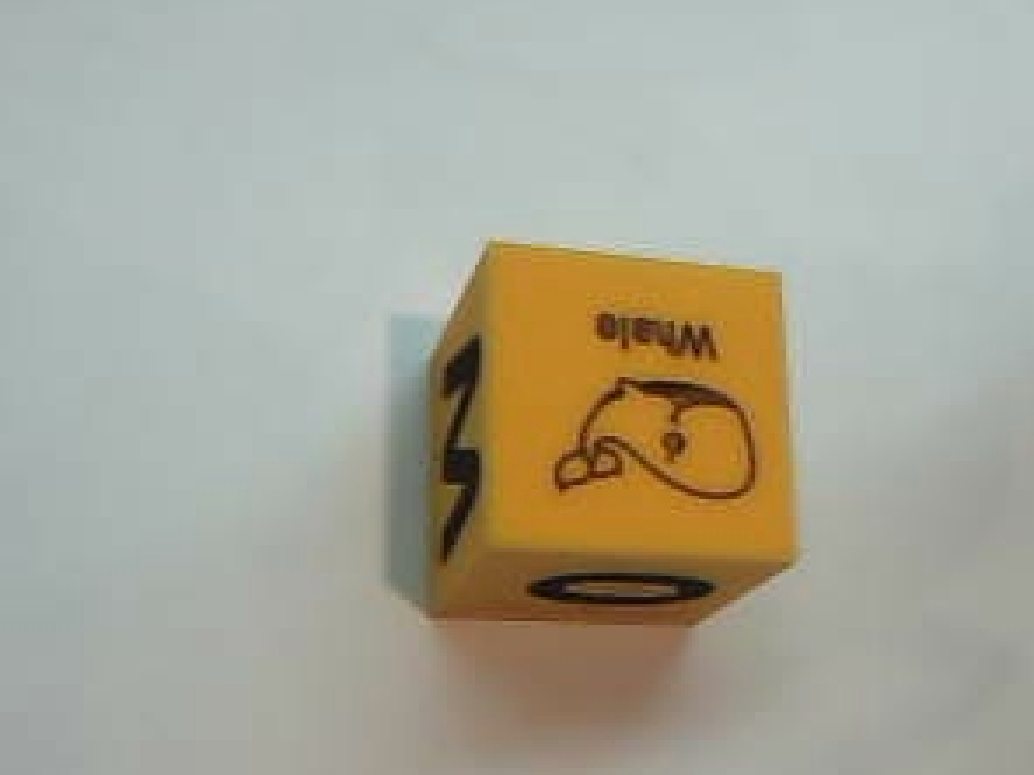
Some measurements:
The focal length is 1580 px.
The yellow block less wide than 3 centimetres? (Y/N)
N
